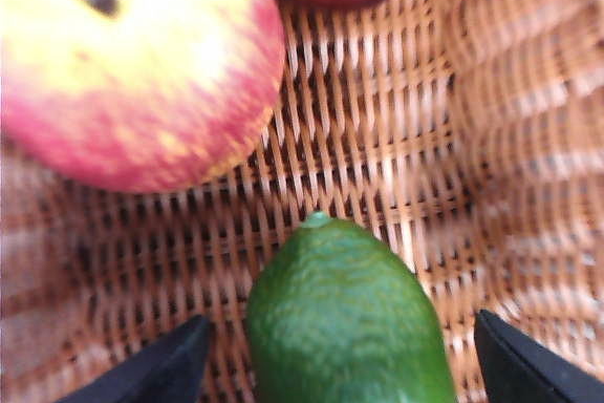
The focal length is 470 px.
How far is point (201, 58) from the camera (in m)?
0.097
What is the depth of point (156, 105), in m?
0.096
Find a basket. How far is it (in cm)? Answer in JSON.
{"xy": [524, 169], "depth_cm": 14.9}
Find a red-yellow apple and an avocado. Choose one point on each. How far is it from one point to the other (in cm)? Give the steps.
Red-yellow apple: pixel (126, 64), depth: about 9.3 cm
Avocado: pixel (350, 363), depth: about 10.8 cm
Difference across the image: about 7.7 cm
Depth difference = 10.8 - 9.3 = 1.5 cm
Distance = sqrt(difference across the image^2 + depth difference^2) = sqrt(7.7^2 + 1.5^2) = 7.8 cm
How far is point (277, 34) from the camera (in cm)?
11.6
